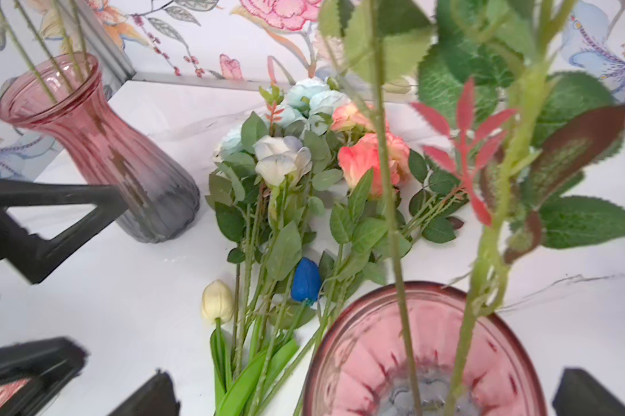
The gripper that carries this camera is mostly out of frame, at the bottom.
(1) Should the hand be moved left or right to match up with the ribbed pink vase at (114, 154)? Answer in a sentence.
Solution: Relative to the gripper, the ribbed pink vase at (114, 154) is on the left.
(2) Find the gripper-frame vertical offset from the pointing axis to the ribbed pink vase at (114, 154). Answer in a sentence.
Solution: The gripper's vertical error to the ribbed pink vase at (114, 154), expressed in its own frame, is 79 mm down.
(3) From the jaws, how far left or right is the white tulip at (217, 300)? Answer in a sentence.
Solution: Measured sideways from the fingers, the position of the white tulip at (217, 300) is 160 mm to the left.
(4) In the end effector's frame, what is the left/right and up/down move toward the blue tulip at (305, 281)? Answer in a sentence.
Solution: Aligning the claw with the blue tulip at (305, 281) in gripper coordinates takes 64 mm to the left and 180 mm down.
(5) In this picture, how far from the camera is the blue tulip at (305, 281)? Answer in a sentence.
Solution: From the lens, the blue tulip at (305, 281) is about 406 mm away.
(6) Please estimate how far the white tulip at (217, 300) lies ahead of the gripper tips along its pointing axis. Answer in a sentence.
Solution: The along-axis distance from the fingertips to the white tulip at (217, 300) works out to 254 mm.
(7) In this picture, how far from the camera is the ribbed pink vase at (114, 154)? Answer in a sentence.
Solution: From the lens, the ribbed pink vase at (114, 154) is about 432 mm away.
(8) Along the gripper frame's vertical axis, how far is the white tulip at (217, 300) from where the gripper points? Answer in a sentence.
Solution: The gripper's vertical error to the white tulip at (217, 300), expressed in its own frame, is 203 mm down.
